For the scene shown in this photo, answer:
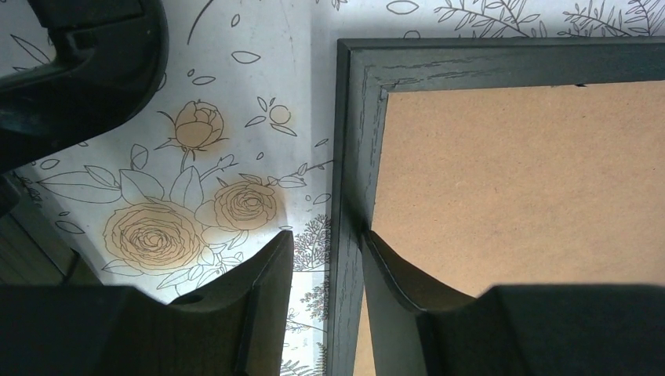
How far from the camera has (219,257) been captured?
0.158 meters

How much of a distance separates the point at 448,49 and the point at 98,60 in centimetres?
10.6

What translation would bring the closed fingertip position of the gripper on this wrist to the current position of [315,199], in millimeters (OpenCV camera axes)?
(-6, -15, 3)

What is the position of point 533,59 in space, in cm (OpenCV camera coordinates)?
(7.5, -5.0, 12.6)

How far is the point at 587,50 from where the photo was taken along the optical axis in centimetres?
12.8

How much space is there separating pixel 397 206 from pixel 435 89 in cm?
5.8

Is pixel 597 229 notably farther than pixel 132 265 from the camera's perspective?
Yes

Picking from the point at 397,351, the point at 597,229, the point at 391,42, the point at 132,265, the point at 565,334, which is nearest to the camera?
the point at 565,334

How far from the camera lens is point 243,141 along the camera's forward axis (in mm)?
128

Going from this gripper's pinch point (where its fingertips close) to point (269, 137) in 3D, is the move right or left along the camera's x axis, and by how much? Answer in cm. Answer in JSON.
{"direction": "left", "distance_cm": 2.3}

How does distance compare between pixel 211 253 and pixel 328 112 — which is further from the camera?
pixel 211 253

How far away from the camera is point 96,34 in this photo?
8.0cm

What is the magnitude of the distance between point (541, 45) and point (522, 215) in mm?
91

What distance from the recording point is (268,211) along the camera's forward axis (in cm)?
15.0

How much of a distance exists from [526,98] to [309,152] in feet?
0.307

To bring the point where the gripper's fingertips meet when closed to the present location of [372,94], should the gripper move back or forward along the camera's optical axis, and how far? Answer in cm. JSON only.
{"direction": "back", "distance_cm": 2.7}

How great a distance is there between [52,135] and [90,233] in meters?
0.069

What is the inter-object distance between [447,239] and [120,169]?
154 mm

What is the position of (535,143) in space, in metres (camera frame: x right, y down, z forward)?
(0.093, -0.022, 0.154)

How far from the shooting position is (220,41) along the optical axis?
10.8 cm

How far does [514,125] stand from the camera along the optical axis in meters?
0.146

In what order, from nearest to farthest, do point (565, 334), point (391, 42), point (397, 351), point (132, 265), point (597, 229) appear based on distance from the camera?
point (565, 334) < point (397, 351) < point (391, 42) < point (132, 265) < point (597, 229)

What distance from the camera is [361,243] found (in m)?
0.164

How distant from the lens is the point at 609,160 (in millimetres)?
169

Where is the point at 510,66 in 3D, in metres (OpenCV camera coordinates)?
(0.066, -0.047, 0.126)

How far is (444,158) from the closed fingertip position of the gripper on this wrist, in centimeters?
6.1

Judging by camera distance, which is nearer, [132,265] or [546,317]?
[546,317]
